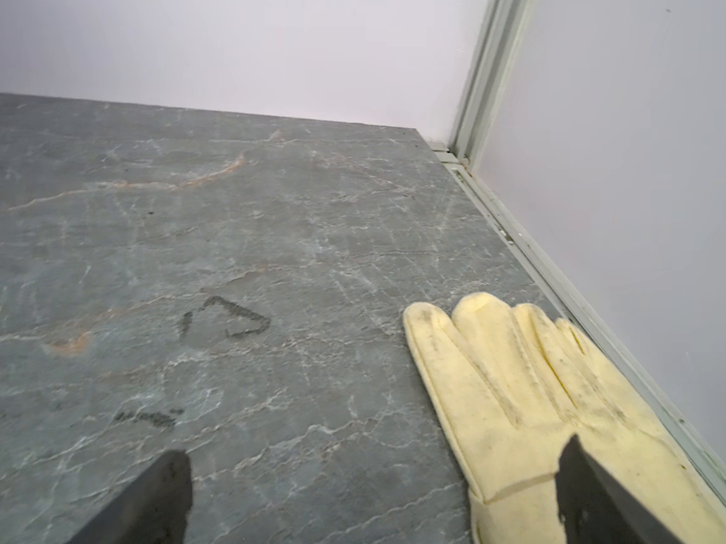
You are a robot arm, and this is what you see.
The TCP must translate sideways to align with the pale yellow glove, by 88 mm right.
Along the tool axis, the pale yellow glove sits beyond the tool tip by 115 mm.
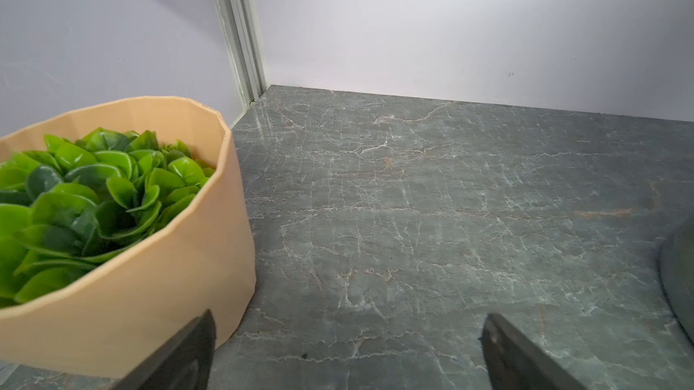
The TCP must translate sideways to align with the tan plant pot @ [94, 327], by 91 mm left.
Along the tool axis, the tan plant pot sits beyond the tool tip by 6 mm.
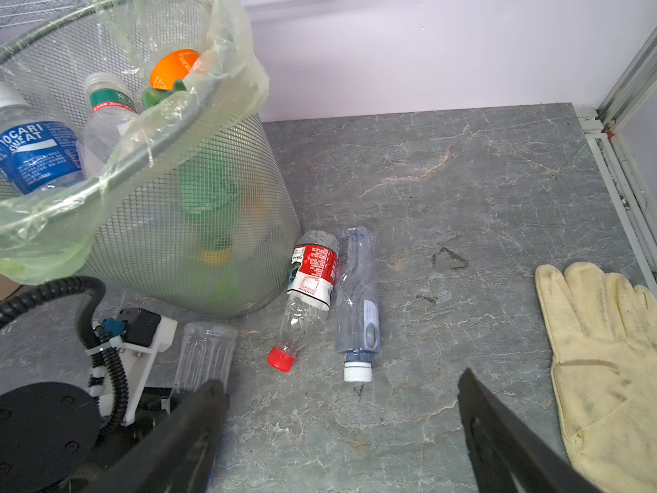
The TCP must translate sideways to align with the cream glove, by 301 mm right.
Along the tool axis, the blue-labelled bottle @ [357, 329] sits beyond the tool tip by 182 mm.
